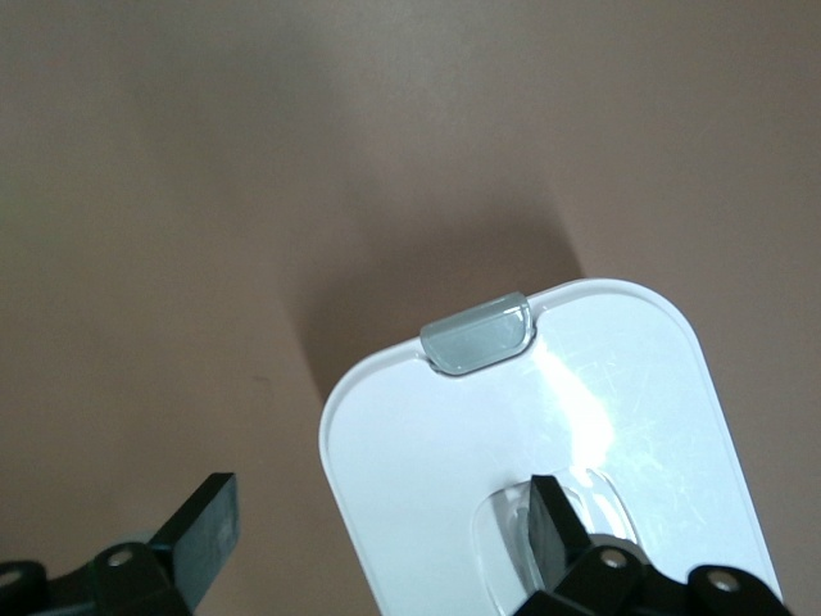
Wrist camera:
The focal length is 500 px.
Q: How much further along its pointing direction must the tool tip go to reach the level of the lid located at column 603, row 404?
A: The lid located at column 603, row 404 is 124 mm ahead.
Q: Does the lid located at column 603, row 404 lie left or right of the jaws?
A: Right.
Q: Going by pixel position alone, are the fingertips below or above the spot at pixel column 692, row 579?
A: The fingertips appear above the spot at pixel column 692, row 579 in the shot.
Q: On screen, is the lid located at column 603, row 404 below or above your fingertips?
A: The lid located at column 603, row 404 appears above the fingertips in the photo.
